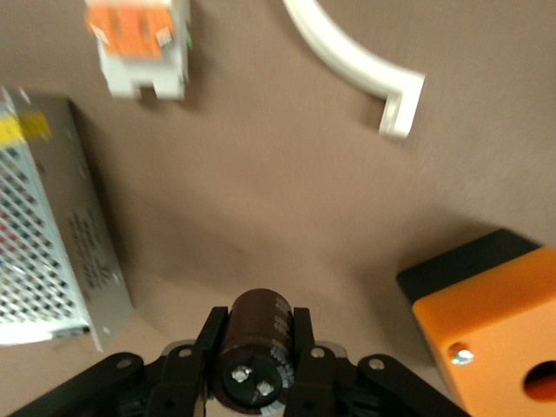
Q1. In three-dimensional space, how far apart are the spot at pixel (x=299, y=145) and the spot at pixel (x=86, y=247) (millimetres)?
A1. 119 millimeters

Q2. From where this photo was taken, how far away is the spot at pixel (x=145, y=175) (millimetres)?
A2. 180 millimeters

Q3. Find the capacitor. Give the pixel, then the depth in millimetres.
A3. (x=256, y=343), 117 millimeters

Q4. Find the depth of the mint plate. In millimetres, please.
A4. I can't find the mint plate in this picture.

